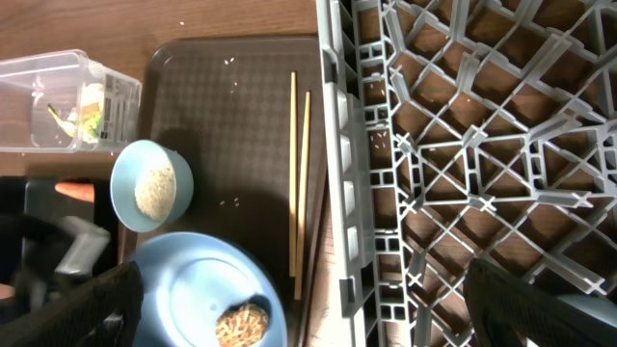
The gap from the gripper tips to the small light-blue cup seen at 145,149 is around 0.401 m.
